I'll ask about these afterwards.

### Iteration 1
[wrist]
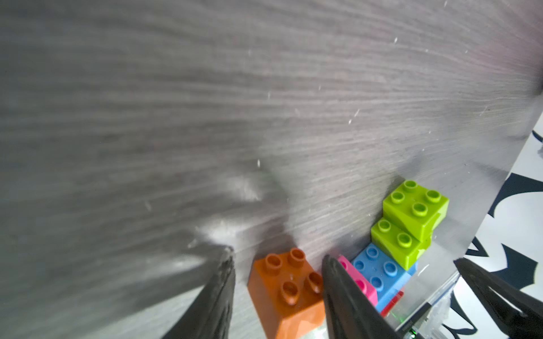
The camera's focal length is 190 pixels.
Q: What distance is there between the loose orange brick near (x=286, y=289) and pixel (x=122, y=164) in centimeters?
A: 8.2 cm
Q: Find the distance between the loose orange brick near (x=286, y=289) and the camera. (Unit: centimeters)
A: 9.0 cm

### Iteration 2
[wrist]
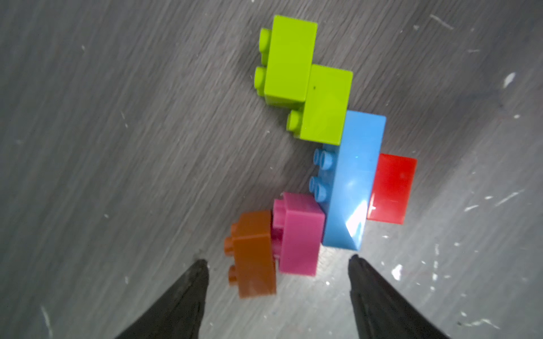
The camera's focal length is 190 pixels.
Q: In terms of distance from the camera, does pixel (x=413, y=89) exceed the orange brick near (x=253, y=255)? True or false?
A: True
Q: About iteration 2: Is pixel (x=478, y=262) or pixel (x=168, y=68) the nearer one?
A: Pixel (x=168, y=68)

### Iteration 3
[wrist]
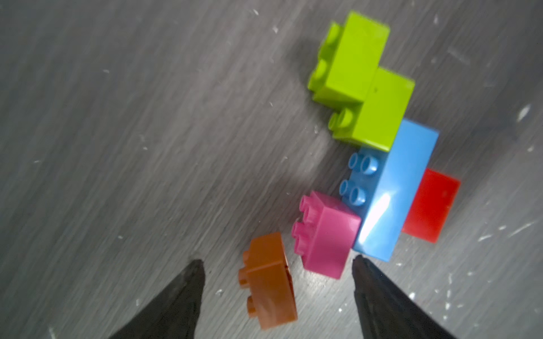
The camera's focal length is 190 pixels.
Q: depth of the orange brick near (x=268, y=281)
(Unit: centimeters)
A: 8.9 cm
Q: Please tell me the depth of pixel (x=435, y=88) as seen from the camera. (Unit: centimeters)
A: 11.6 cm
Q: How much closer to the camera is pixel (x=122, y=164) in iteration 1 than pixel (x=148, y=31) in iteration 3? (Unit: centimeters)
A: 4.9 cm

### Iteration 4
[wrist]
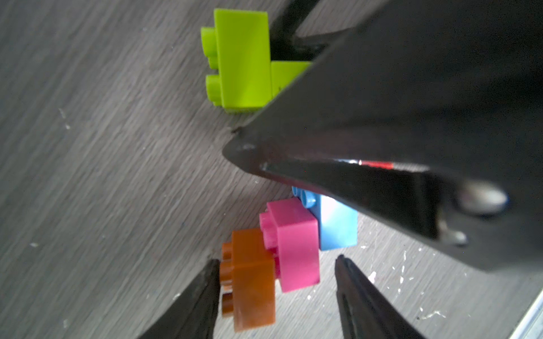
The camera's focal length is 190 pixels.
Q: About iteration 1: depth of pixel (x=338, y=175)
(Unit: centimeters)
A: 11.0 cm
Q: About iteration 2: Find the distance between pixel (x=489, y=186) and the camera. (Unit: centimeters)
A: 12.6 cm
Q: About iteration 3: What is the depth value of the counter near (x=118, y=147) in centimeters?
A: 11.2 cm
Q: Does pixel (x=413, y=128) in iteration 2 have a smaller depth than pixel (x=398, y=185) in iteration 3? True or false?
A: False
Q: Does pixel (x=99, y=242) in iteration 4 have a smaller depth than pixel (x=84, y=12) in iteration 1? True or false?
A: False
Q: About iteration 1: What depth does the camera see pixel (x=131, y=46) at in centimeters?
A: 5.0 cm
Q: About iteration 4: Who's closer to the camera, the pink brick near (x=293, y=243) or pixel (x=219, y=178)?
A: The pink brick near (x=293, y=243)
